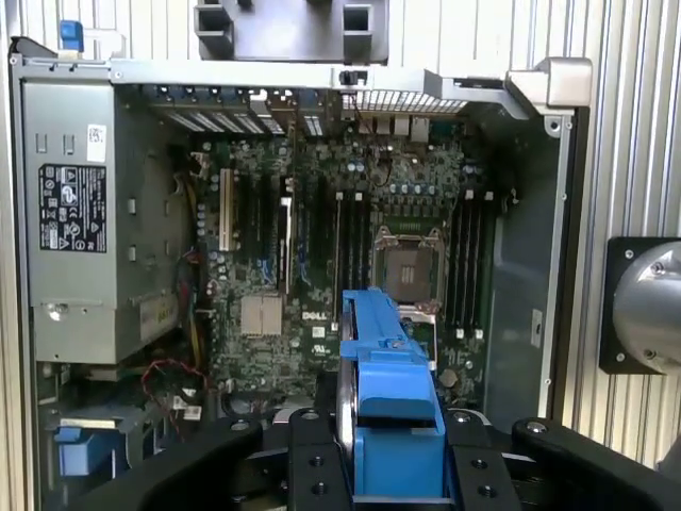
The spot at (445, 109) vs the spot at (455, 465), which is nearer the lens?
the spot at (455, 465)
The spot at (387, 426) vs the spot at (61, 117), which is nearer the lens?
the spot at (387, 426)
The spot at (541, 43) vs the spot at (51, 342), which is nearer the lens?
the spot at (51, 342)
Estimate how far from the lens the spot at (568, 53) is.
45.2 centimetres
